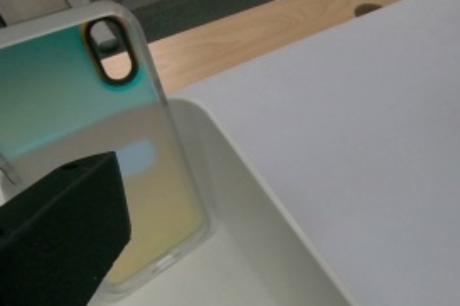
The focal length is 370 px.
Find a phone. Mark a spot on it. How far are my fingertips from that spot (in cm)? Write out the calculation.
Where the fingertips would meet: at (301, 181), depth ≈ 10.8 cm
Phone: at (48, 83), depth ≈ 14.4 cm
Ahead = object depth - fingertip depth = 14.4 - 10.8 = 3.6 cm
Right of the fingertips ≈ -9.9 cm
Down from the fingertips ≈ -4.1 cm
Distance = √(ahead² + right² + down²) = √(3.6² + (-9.9)² + (-4.1)²) = 11.3 cm
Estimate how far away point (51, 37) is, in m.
0.14
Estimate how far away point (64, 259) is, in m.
0.07
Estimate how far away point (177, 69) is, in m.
0.36
